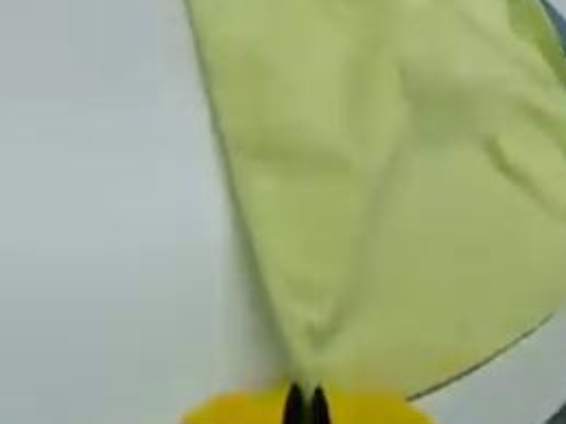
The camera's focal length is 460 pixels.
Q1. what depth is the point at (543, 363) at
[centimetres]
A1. Approx. 20 centimetres

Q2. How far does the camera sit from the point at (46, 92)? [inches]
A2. Approx. 5 inches

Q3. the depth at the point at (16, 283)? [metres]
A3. Approx. 0.11 metres

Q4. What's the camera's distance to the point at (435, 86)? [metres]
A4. Approx. 0.23 metres

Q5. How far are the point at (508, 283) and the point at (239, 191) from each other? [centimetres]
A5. Approx. 14 centimetres

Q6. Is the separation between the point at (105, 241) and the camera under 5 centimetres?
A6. No

